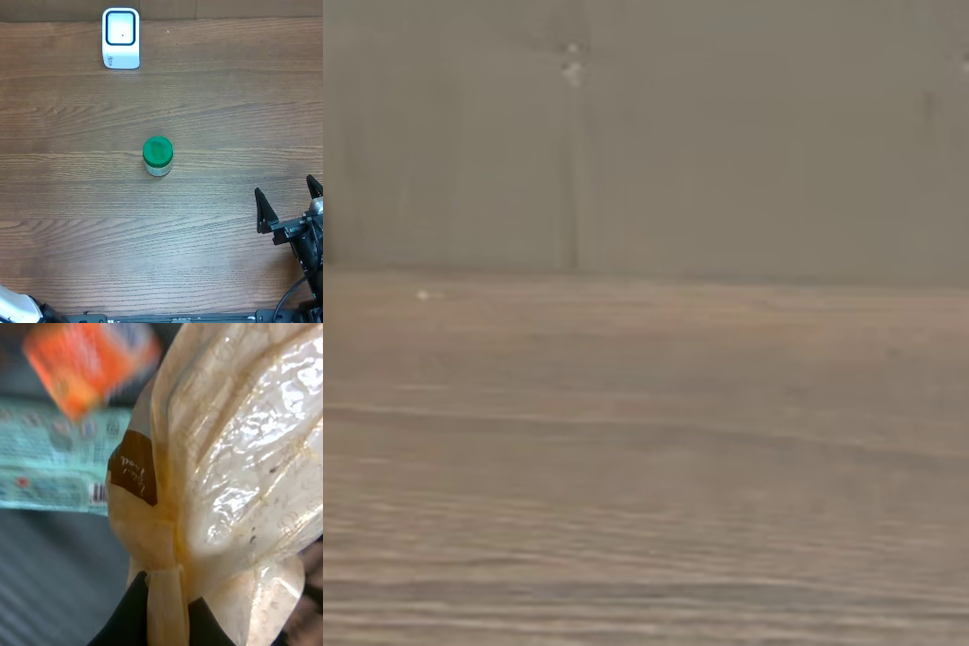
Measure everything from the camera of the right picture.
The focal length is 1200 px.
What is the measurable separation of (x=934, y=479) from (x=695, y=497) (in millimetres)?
91

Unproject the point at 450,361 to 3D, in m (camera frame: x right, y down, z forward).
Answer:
(-0.095, 0.019, 0.566)

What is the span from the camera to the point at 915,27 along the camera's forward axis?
575 mm

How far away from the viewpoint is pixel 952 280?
62.4cm

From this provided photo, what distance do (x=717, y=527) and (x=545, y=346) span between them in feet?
0.55

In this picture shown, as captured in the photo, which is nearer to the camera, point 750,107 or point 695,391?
point 695,391

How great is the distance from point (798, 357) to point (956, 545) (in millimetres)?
150

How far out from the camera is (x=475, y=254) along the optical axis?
0.67 metres

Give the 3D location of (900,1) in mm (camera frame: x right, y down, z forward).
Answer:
(117, -150, 571)

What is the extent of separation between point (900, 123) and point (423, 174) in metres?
0.25

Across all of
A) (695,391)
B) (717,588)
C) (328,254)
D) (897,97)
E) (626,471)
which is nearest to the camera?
(717,588)

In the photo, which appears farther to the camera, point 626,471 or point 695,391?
point 695,391

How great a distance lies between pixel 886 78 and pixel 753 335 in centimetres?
13.8

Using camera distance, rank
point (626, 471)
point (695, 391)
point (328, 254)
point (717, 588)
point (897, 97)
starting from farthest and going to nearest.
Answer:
point (328, 254)
point (897, 97)
point (695, 391)
point (626, 471)
point (717, 588)

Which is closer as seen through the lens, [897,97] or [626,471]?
[626,471]

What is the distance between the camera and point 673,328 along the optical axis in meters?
0.59

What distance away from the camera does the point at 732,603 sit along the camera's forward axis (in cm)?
40.1

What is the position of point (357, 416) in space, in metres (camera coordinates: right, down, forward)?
(-0.128, 0.042, 0.519)

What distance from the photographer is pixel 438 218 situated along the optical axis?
2.166 feet

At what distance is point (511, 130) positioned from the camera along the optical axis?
631 mm

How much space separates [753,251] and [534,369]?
0.15 m

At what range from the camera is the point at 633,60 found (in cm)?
60.4

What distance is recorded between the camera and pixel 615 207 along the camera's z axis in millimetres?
639
